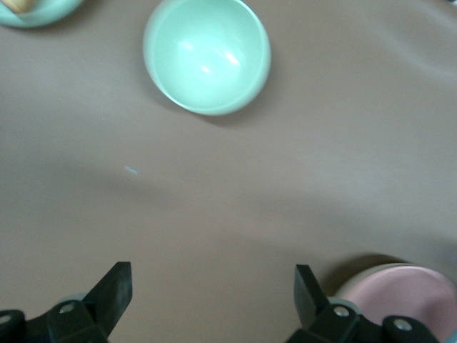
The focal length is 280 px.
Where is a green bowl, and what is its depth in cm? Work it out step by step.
Location: (207, 53)
Opposite edges: (144, 57), (270, 57)
Size in the image = 270 - 144 = 126 px
Physical size ~ 14.3 cm
Distance from the camera = focal length * physical size / size in the image = 280 * 14.3 / 126 = 31.8 cm
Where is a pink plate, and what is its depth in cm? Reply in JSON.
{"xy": [407, 299], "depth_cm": 38.3}
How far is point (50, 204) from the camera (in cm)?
36.6
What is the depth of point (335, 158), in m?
0.38
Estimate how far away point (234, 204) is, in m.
0.38
